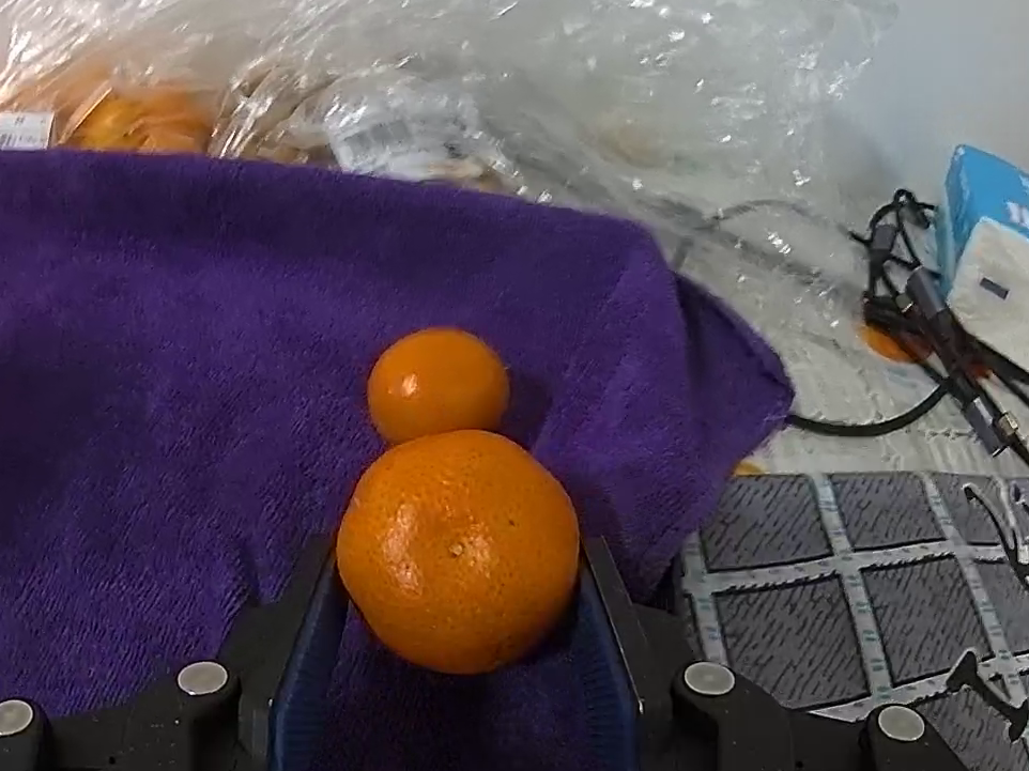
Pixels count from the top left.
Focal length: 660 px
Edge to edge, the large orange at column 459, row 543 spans 0.04 m.
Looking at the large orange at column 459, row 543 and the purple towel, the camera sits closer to the large orange.
